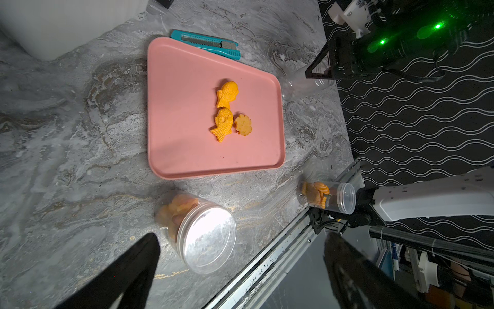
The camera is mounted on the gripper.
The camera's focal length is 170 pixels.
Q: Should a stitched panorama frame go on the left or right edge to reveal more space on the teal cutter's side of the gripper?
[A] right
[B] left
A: [B] left
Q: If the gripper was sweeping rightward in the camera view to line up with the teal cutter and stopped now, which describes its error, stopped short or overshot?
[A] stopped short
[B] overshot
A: [B] overshot
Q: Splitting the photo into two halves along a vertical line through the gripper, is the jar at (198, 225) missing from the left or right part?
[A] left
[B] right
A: [B] right
